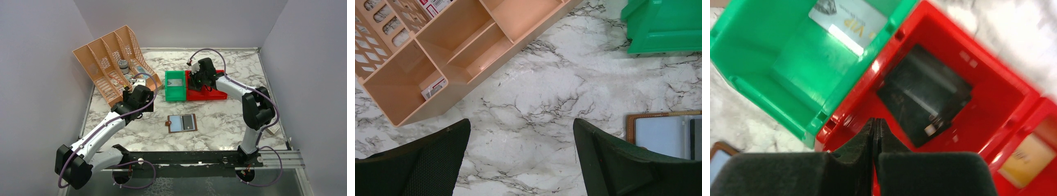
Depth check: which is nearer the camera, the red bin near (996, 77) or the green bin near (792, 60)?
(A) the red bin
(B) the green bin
A

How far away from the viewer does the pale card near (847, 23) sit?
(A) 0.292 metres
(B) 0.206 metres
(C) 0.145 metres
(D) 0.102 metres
B

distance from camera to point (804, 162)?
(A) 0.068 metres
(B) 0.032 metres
B

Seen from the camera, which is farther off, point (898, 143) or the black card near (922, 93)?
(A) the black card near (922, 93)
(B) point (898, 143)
A

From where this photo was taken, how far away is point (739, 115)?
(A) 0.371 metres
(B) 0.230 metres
B

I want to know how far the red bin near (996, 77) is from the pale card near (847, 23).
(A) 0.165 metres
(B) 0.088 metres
A

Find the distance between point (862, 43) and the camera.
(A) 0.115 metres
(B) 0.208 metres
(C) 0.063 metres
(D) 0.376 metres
B

